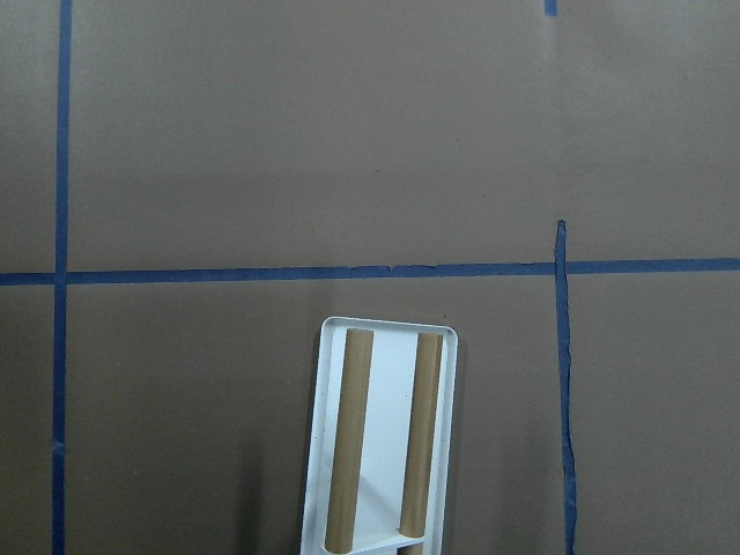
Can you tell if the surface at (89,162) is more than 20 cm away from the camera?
yes
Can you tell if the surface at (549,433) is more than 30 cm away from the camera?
yes
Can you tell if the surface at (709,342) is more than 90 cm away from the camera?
no
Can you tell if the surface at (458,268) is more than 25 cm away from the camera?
yes
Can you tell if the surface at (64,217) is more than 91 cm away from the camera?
no
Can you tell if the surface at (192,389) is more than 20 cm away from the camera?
yes
